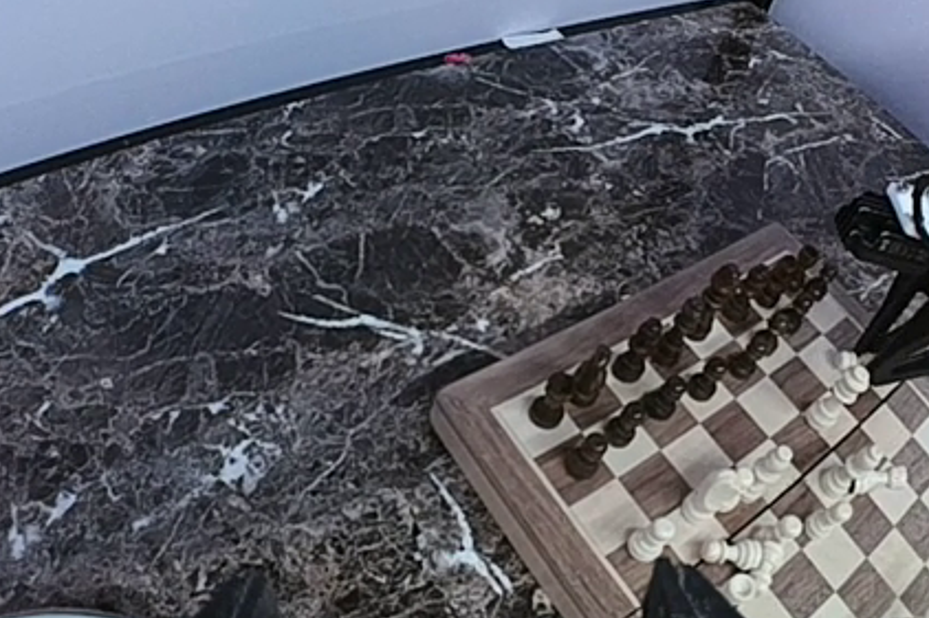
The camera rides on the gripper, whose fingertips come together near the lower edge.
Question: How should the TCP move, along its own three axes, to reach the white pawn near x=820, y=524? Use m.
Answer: right by 0.189 meters, down by 0.195 meters, forward by 0.177 meters

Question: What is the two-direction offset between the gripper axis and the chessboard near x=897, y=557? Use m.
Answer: right by 0.239 meters, down by 0.216 meters

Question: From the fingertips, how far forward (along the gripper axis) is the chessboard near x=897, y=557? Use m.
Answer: 0.162 meters

